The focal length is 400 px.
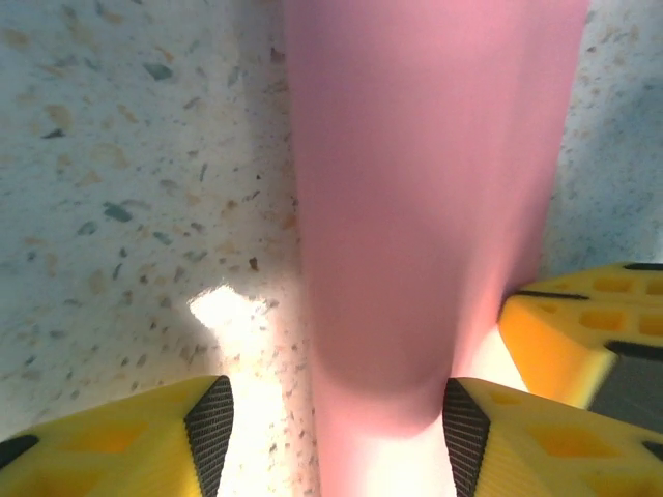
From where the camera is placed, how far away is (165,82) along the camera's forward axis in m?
0.070

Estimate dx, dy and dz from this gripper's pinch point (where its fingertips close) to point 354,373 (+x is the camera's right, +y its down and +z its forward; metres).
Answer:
(0.005, 0.000, 0.016)

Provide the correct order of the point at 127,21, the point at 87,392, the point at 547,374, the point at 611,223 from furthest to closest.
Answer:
the point at 611,223
the point at 547,374
the point at 87,392
the point at 127,21

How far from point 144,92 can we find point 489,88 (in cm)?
7.3

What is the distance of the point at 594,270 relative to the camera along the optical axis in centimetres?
13.3

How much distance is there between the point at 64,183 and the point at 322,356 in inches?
2.79

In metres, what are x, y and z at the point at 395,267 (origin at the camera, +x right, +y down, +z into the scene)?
(0.016, 0.005, 0.100)

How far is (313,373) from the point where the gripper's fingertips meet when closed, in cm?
1.9

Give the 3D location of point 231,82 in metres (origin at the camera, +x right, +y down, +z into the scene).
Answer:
(-0.018, -0.031, 0.074)

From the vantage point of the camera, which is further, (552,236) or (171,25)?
(552,236)

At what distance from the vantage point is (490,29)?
0.087m

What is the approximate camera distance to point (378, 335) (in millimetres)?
106

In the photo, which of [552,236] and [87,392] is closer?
[87,392]

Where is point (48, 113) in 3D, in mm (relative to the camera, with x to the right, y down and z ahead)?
(-46, -22, 65)

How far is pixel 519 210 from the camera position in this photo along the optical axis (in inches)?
4.62

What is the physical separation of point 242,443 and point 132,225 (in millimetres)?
69

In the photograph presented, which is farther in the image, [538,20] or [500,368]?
[500,368]

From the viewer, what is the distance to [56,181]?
69 mm

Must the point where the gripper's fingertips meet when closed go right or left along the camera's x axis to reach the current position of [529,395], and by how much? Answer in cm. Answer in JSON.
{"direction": "right", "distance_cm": 3.7}

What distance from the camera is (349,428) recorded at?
117 mm

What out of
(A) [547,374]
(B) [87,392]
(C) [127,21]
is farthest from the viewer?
(A) [547,374]

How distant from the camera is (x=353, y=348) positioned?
10.6 centimetres

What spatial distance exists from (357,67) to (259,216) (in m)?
0.036

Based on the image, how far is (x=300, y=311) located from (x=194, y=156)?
0.045 m

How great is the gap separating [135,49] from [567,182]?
0.122 m

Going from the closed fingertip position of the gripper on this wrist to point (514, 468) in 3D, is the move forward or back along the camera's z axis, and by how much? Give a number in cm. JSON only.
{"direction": "back", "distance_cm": 3.4}

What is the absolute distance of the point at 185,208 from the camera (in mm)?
80
